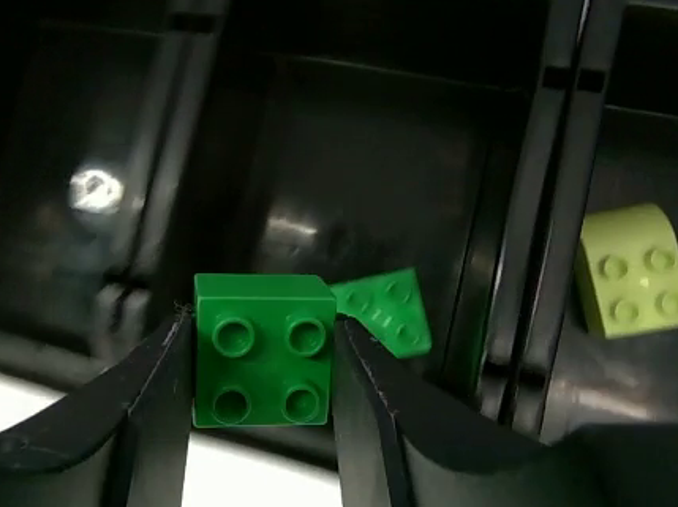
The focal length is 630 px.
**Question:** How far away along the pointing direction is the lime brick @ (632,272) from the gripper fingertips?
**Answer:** 5.8cm

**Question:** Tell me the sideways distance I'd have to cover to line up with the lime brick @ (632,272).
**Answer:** right 13.5cm

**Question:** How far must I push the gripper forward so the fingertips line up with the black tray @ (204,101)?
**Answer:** 8.7cm

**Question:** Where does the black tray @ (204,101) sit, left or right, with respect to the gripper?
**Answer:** left

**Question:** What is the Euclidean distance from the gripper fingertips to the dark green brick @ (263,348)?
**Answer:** 1.2cm

